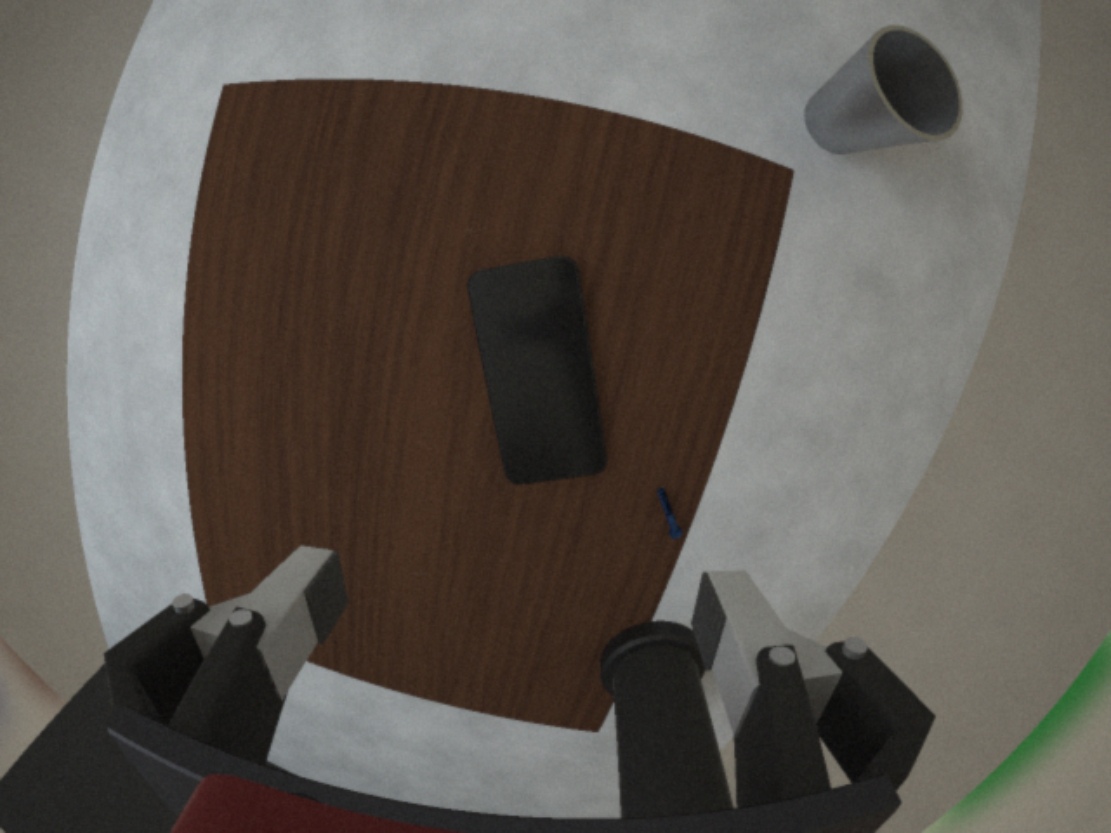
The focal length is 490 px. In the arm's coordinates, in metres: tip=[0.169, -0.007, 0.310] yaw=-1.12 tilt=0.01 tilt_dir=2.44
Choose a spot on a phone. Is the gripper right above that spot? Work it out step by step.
Phone: pixel (539, 368)
Where the gripper would land: (553, 380)
Error right in the image ≈ -0.009 m
Error up in the image ≈ 0.007 m
Image right, in the arm's axes = (cos(yaw), sin(yaw)) = (cos(-1.12), sin(-1.12)) = (0.436, -0.900)
Image up, in the arm's axes = (-sin(yaw), cos(yaw)) = (0.900, 0.436)
Move = error right · image right + error up · image up = -0.009 · (0.436, -0.900) + 0.007 · (0.900, 0.436) = (0.002, 0.011) m
New position = tip + move = (0.169, -0.007) + (0.002, 0.011) = (0.171, 0.004) m
Length of the move = √(0.002² + 0.011²) = 0.011 m
Lined up (within 0.02 m)? 0.011 < 0.02, so yes
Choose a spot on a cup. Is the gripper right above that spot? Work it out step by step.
Cup: pixel (905, 84)
Where the gripper would land: (553, 380)
Error right in the image ≈ 0.205 m
Error up in the image ≈ 0.206 m
Image right, in the arm's axes = (cos(yaw), sin(yaw)) = (cos(-1.12), sin(-1.12)) = (0.436, -0.900)
Image up, in the arm's axes = (-sin(yaw), cos(yaw)) = (0.900, 0.436)
Move = error right · image right + error up · image up = 0.205 · (0.436, -0.900) + 0.206 · (0.900, 0.436) = (0.275, -0.095) m
New position = tip + move = (0.169, -0.007) + (0.275, -0.095) = (0.444, -0.102) m
Length of the move = √(0.275² + (-0.095)²) = 0.291 m
Lined up (within 0.02 m)? 0.291 ≥ 0.02, so no
